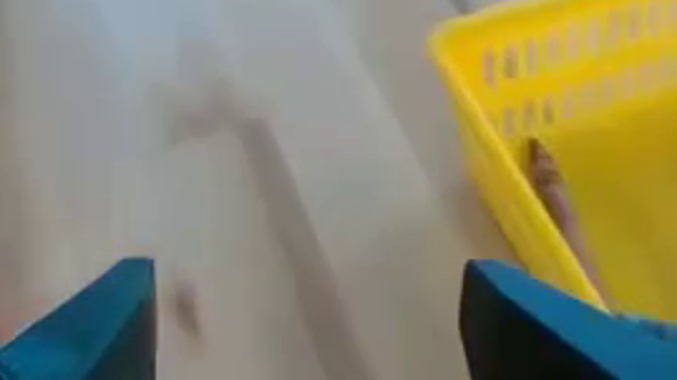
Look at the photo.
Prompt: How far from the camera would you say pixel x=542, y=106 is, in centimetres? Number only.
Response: 27.3

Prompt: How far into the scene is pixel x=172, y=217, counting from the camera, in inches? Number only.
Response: 11.1

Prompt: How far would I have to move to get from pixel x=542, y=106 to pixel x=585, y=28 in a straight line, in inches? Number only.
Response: 1.1

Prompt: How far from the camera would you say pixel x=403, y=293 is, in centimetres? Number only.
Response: 26.0

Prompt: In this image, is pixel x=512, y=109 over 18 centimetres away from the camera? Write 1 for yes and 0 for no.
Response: 1

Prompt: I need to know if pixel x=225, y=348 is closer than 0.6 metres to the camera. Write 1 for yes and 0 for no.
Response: 1

